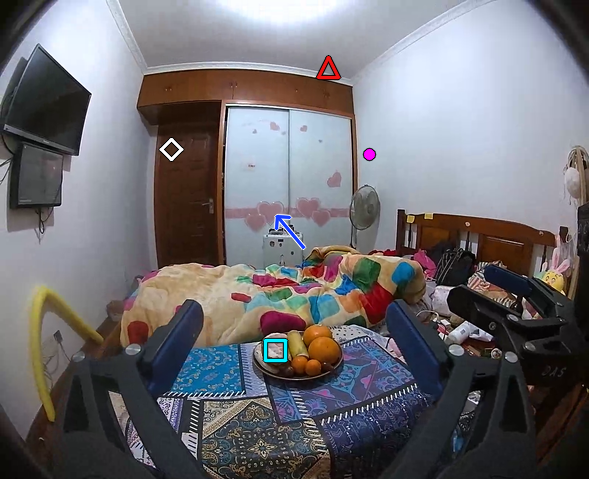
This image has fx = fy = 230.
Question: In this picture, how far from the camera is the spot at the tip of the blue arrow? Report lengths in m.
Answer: 2.375

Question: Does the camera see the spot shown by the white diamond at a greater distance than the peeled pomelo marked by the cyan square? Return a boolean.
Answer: True

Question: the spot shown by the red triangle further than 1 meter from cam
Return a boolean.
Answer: True

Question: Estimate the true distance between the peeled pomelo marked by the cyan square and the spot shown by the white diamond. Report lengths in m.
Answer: 2.956

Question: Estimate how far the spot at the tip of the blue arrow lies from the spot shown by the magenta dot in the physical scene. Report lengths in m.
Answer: 1.206

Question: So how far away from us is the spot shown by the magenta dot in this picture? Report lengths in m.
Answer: 2.270

